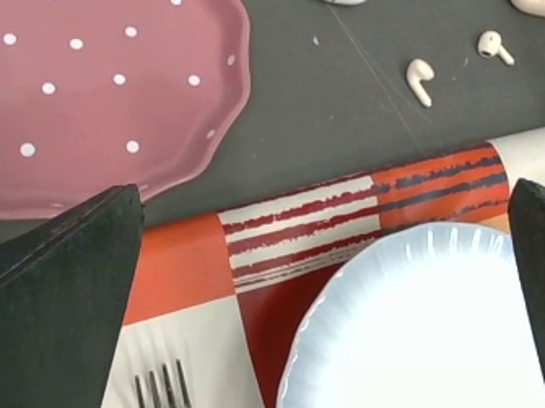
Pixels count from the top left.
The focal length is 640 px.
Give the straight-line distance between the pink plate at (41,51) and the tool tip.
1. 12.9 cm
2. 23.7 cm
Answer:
2
